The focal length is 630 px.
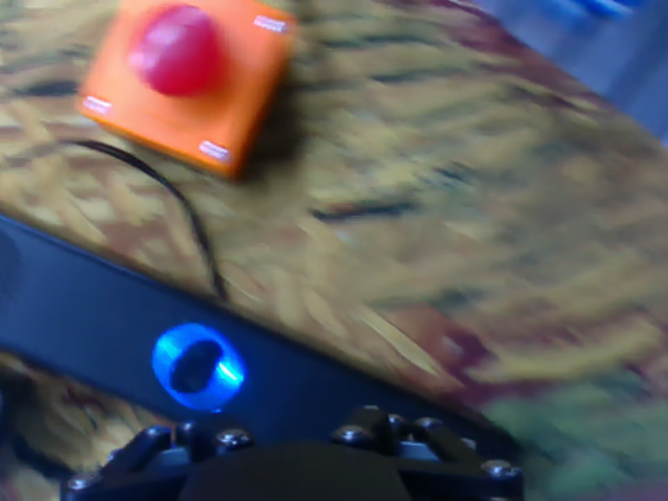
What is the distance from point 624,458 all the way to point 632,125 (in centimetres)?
18.7

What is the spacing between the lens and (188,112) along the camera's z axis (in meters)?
0.28

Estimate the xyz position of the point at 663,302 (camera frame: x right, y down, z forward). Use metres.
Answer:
(0.184, 0.029, 0.365)

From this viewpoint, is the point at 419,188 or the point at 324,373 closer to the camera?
the point at 324,373

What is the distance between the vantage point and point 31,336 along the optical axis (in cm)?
29.1

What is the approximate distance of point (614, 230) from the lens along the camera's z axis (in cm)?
36.3

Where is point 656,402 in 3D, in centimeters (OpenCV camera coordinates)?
(18.0, 8.5, 36.4)

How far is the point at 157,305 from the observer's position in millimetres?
295

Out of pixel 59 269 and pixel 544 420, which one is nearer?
pixel 59 269

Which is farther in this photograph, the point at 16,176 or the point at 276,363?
the point at 16,176

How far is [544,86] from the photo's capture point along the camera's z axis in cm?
36.1

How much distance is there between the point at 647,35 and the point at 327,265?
22.4 centimetres

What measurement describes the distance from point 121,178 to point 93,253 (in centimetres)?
6.5

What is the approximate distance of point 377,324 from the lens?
0.35m

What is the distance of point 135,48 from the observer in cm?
26.4

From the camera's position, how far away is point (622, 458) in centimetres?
36.3

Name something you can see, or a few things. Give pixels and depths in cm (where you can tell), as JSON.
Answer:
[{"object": "black cable", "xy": [191, 212]}, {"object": "red button", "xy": [184, 77], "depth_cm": 26.3}]

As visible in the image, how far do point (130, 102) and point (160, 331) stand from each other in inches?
4.24
